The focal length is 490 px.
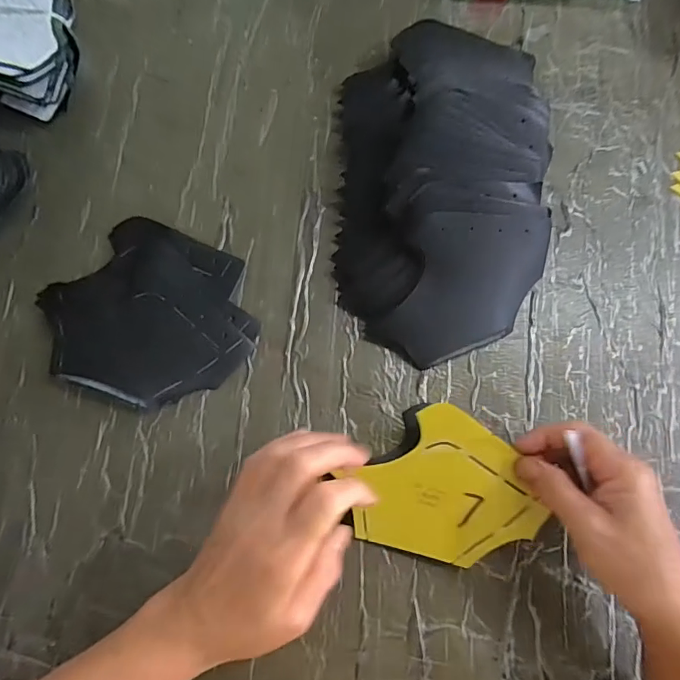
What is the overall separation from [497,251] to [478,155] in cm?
7.2

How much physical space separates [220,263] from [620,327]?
0.314 m

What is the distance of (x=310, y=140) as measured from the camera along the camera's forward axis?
0.411 metres

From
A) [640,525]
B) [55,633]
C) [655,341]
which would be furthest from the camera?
[655,341]

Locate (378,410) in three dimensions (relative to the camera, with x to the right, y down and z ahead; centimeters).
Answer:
(2.9, 5.2, 36.0)

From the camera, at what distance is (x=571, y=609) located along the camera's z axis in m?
0.323

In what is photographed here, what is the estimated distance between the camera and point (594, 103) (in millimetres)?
416

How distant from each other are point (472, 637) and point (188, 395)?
0.260 meters

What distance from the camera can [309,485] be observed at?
26.0cm

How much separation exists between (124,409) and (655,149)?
47.2 cm

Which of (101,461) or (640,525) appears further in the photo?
(101,461)

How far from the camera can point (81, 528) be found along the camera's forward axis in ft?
1.119

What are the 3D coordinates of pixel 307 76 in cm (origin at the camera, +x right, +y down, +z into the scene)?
(-2.7, -22.2, 42.4)

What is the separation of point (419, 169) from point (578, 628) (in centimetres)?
33.9

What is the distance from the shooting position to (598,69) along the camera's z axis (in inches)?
16.62

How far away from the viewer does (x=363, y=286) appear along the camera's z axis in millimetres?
370

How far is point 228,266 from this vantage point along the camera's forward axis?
38.2 centimetres

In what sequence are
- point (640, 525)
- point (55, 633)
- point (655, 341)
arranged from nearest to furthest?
1. point (640, 525)
2. point (55, 633)
3. point (655, 341)

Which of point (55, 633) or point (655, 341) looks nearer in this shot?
point (55, 633)

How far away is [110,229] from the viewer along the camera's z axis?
39.5cm

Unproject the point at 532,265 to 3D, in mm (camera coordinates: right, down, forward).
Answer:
(145, -56, 364)

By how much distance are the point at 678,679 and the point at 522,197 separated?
309 mm
